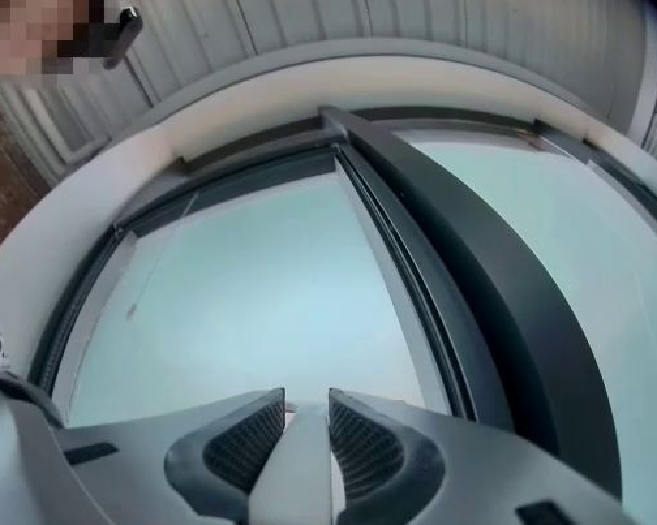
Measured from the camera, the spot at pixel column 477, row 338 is 14 centimetres away.
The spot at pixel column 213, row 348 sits 25 centimetres from the camera.
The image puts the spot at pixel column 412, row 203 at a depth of 26 centimetres.
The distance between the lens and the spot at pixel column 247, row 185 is 55 centimetres.
